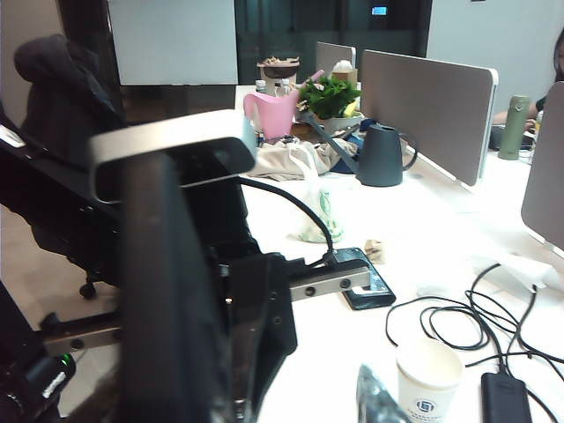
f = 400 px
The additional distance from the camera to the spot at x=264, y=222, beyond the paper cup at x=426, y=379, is 22.6 inches.
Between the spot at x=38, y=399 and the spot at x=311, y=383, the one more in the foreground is the spot at x=38, y=399.
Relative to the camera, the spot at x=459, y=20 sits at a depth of 140.2 inches.
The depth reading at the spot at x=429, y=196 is 45.4 inches.
